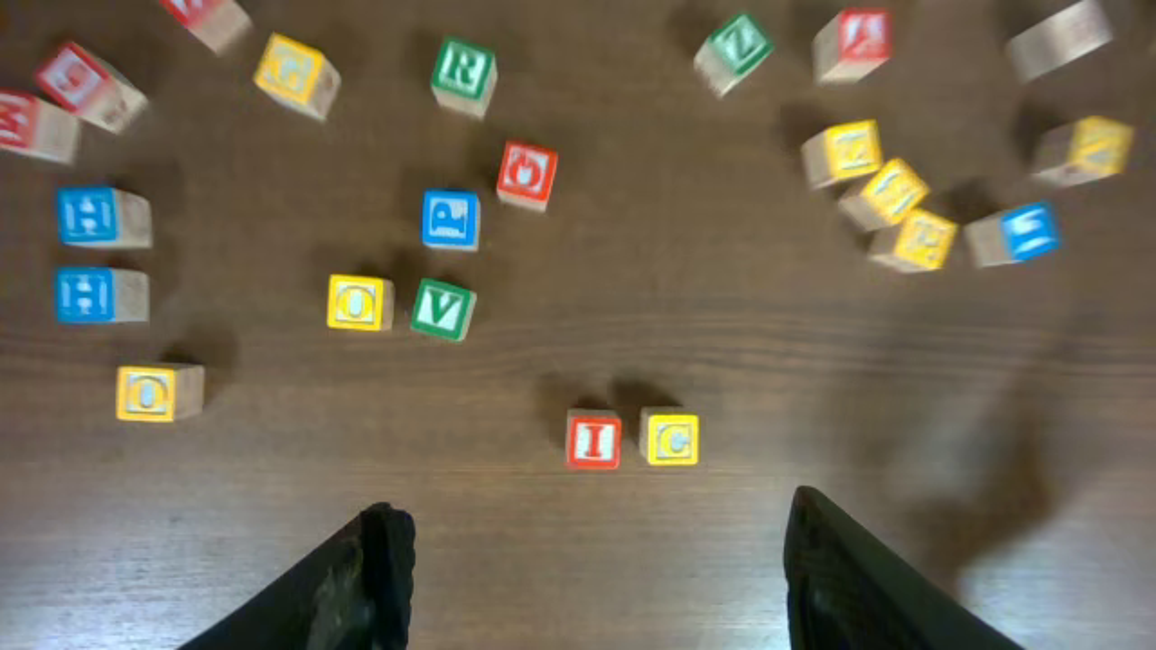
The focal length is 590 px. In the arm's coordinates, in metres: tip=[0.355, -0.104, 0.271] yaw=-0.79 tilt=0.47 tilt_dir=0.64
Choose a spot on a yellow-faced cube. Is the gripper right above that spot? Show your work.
Yellow-faced cube: at (358, 295)
Spot straight below the gripper: (545, 381)
Offset right in the picture ≈ -0.109 m
Offset up in the picture ≈ 0.050 m
Picture right, in the arm's axes = (cos(yaw), sin(yaw)) = (cos(-0.79), sin(-0.79)) = (0.704, -0.710)
Picture up, in the arm's axes = (-sin(yaw), cos(yaw)) = (0.710, 0.704)
Move = offset right · picture right + offset up · picture up = -0.109 · (0.704, -0.710) + 0.050 · (0.710, 0.704) = (-0.041, 0.113) m
Target = tip + move = (0.355, -0.104) + (-0.041, 0.113) = (0.314, 0.009) m
Distance to move = √((-0.041)² + 0.113²) = 0.120 m
Lined up (within 0.02 m)? 0.120 ≥ 0.02, so no
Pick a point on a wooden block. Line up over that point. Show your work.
Wooden block: at (158, 387)
Spot straight below the gripper: (545, 381)
Offset right in the picture ≈ -0.221 m
Offset up in the picture ≈ -0.003 m
Picture right, in the arm's axes = (cos(yaw), sin(yaw)) = (cos(-0.79), sin(-0.79)) = (0.704, -0.710)
Picture up, in the arm's axes = (-sin(yaw), cos(yaw)) = (0.710, 0.704)
Move = offset right · picture right + offset up · picture up = -0.221 · (0.704, -0.710) + (-0.003) · (0.710, 0.704) = (-0.158, 0.155) m
Target = tip + move = (0.355, -0.104) + (-0.158, 0.155) = (0.197, 0.051) m
Distance to move = √((-0.158)² + 0.155²) = 0.221 m
Lined up already (within 0.02 m)? 0.221 ≥ 0.02, so no
